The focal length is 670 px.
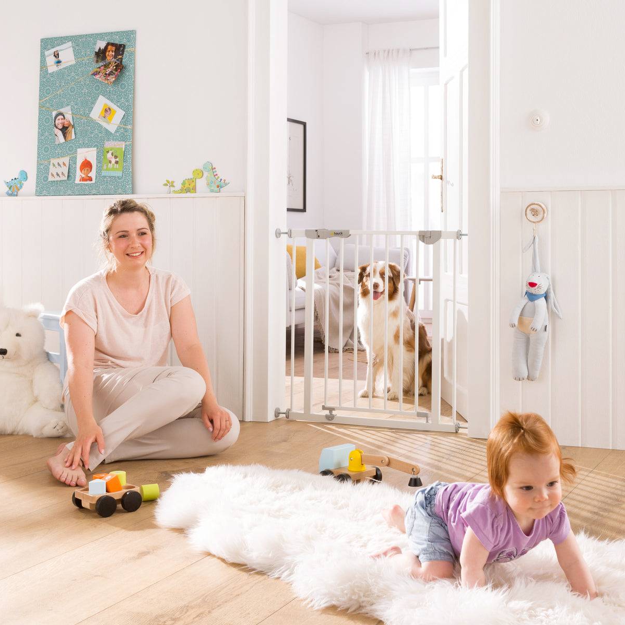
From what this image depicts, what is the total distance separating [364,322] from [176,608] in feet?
7.27

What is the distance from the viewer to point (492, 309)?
2606mm

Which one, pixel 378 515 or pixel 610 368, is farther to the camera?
pixel 610 368

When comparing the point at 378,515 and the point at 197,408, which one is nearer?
the point at 378,515

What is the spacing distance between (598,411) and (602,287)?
0.46 metres

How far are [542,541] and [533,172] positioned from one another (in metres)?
1.62

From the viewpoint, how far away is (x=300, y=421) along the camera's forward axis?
293 cm

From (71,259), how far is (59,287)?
0.15 metres

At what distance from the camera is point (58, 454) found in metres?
2.14

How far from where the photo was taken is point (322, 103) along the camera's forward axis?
7013 mm

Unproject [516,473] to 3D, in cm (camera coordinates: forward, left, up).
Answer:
(116, -35, -28)

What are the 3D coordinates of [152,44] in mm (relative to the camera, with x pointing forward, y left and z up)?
(3067, 730, 1224)

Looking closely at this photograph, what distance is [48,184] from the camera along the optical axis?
3.31 m

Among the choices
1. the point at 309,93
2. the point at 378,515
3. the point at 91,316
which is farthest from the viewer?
the point at 309,93

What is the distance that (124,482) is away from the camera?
73.8 inches

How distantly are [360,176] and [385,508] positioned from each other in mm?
5682

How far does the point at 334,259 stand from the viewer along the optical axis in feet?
20.0

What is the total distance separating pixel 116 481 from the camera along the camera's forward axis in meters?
1.82

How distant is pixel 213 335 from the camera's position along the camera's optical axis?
2.99m

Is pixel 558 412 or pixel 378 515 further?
pixel 558 412

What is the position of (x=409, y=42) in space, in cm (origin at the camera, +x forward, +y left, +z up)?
(680, -98, 274)

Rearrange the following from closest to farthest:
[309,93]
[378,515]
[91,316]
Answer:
1. [378,515]
2. [91,316]
3. [309,93]

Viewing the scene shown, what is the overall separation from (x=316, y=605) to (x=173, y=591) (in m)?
0.29
